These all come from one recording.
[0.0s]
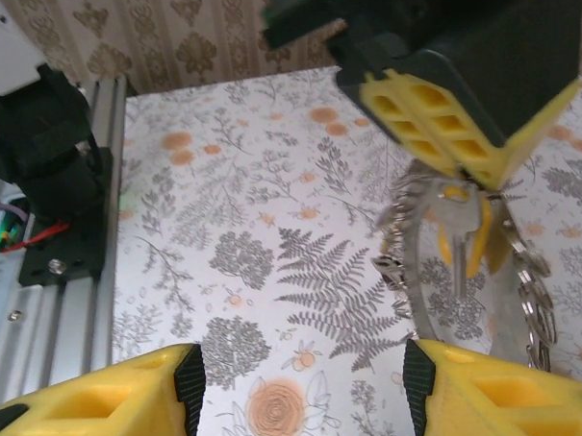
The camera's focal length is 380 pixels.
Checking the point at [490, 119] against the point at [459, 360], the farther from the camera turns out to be the point at [490, 119].
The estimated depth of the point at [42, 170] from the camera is 34.3 centimetres.
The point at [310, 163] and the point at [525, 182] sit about 24.6 centimetres from each other.
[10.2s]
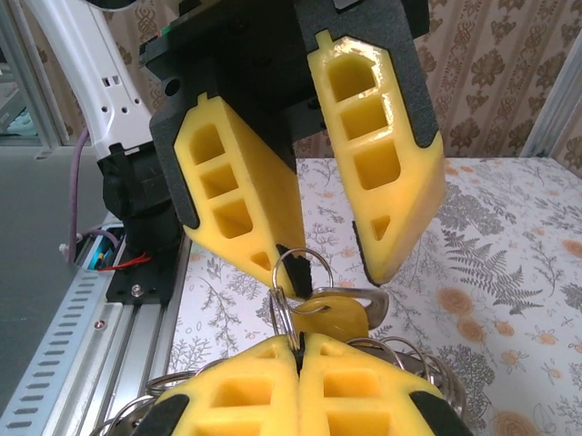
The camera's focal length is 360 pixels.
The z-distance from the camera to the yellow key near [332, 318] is 11.3 centimetres.
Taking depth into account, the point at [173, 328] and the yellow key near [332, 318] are 31.1 centimetres apart.
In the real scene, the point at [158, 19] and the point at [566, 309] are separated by 72.2 centimetres, point to point.
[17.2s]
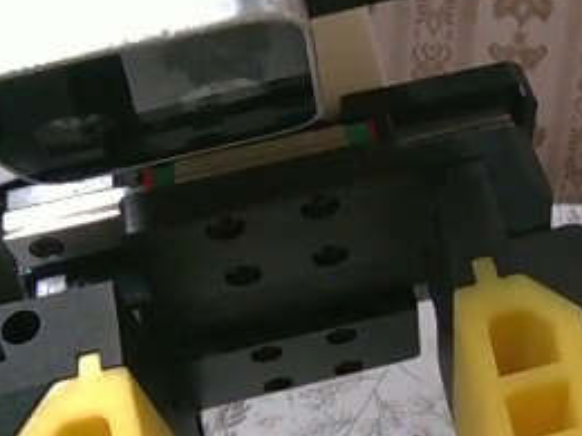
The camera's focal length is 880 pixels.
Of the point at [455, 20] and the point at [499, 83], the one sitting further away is the point at [455, 20].
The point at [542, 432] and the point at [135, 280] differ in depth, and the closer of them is the point at [542, 432].
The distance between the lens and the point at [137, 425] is 13.5 centimetres.
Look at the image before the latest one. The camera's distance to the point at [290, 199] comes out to 13.1 centimetres.
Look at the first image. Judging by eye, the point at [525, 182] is 41.3 centimetres from the camera.
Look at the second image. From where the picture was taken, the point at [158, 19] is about 58.4 centimetres away.
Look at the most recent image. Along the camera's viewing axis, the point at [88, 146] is 11.0 centimetres out.
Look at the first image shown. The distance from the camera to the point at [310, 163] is 45.3 centimetres.
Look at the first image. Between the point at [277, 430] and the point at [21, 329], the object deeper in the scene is the point at [21, 329].
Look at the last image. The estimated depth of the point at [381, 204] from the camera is 15.1 centimetres.
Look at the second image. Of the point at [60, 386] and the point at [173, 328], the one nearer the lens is the point at [60, 386].
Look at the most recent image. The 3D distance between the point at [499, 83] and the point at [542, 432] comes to 6.2 centimetres.
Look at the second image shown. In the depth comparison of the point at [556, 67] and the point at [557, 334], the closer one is the point at [557, 334].
